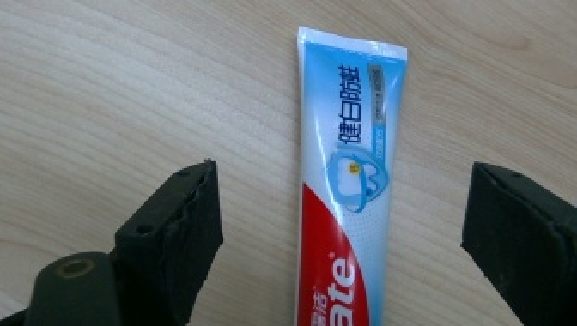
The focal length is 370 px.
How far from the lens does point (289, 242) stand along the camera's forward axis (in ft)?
0.591

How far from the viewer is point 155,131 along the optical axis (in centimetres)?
17.9

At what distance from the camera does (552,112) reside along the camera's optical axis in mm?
202

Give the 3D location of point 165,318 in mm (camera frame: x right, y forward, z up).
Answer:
(-23, 72, -30)

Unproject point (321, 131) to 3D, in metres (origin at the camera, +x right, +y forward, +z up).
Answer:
(0.015, 0.168, 0.014)

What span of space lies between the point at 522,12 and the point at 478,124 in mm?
74

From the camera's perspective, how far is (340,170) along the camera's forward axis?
0.537 feet

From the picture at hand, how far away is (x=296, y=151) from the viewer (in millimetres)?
185

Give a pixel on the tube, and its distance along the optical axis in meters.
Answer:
(351,143), 0.167 meters

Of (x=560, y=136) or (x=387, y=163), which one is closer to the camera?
(x=387, y=163)

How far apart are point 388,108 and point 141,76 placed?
11.9 centimetres

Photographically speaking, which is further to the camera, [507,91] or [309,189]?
[507,91]

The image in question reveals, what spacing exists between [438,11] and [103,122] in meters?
0.182

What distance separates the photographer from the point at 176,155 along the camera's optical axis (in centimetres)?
17.9

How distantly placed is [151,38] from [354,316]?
159 millimetres

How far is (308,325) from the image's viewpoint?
0.160m

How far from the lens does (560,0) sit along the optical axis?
210 mm

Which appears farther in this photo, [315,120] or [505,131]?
[505,131]
